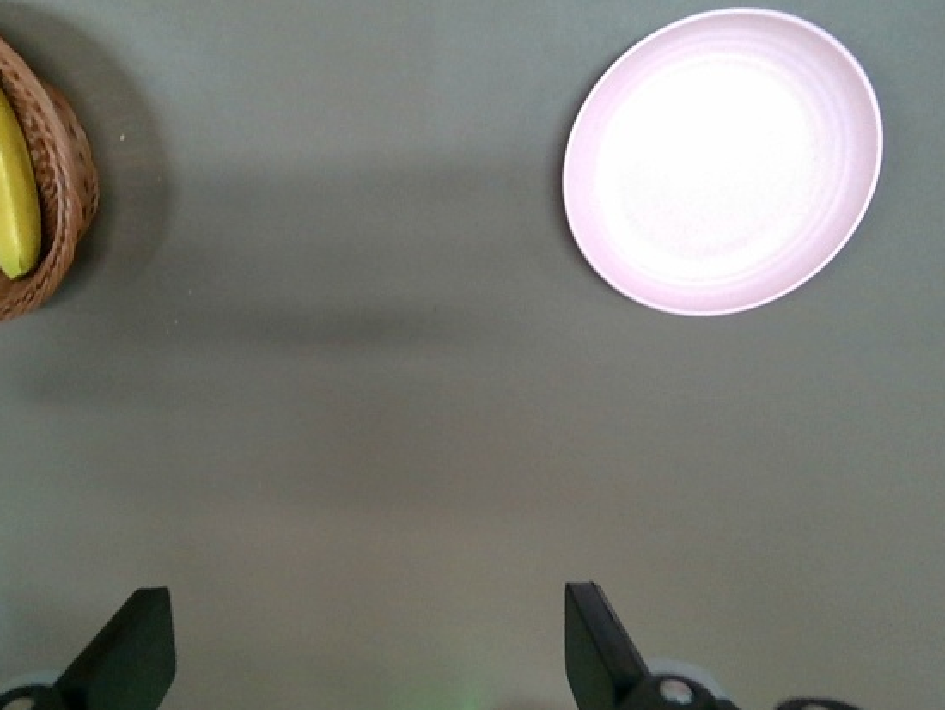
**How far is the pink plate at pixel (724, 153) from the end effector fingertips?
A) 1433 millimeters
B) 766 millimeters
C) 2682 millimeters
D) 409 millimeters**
D) 409 millimeters

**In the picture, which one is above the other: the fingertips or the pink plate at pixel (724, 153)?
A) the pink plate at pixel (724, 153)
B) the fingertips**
A) the pink plate at pixel (724, 153)

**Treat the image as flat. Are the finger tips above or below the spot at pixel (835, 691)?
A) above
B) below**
A) above

